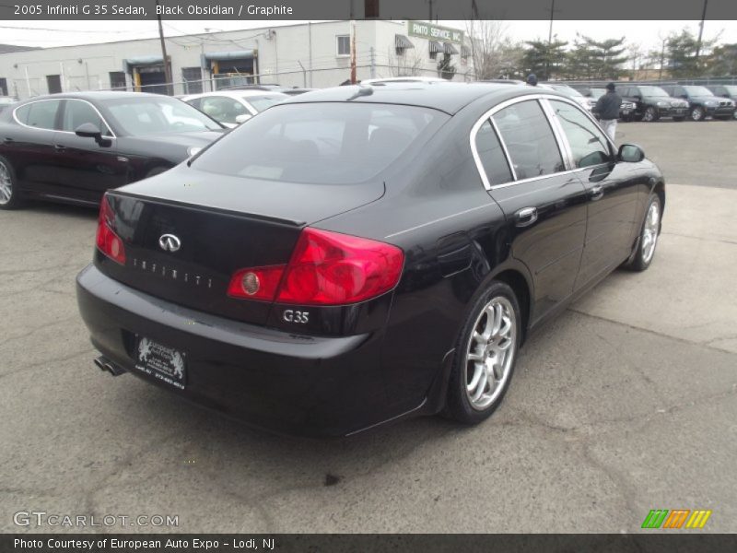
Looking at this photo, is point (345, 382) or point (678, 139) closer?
point (345, 382)

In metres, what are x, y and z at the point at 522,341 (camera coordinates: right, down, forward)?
(0.83, 0.35, 3.13)

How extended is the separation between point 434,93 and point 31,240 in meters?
5.02

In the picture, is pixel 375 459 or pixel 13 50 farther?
pixel 13 50

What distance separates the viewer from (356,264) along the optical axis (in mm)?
2053

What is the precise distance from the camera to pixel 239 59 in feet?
131

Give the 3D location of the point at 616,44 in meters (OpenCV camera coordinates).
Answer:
(26.84, -25.05, 62.97)

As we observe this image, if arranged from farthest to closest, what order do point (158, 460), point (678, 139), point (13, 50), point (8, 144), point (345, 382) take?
point (13, 50) → point (678, 139) → point (8, 144) → point (158, 460) → point (345, 382)

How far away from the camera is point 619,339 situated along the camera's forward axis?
3818 mm

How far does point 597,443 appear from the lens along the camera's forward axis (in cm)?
266

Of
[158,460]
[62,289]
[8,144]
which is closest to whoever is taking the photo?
[158,460]

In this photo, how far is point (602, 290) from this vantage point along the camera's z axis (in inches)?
188

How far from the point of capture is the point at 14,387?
312 cm

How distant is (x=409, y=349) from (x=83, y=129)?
5638 mm

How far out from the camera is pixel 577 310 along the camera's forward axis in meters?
4.36

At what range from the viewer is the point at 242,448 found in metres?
2.62

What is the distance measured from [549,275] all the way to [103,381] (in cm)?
250

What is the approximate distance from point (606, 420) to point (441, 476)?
961 mm

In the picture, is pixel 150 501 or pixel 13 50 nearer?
pixel 150 501

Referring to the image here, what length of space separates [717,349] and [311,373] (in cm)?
290

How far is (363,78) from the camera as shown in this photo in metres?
31.8

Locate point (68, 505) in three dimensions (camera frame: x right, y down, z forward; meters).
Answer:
(-1.16, 0.89, 2.25)

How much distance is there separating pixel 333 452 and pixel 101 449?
1033mm
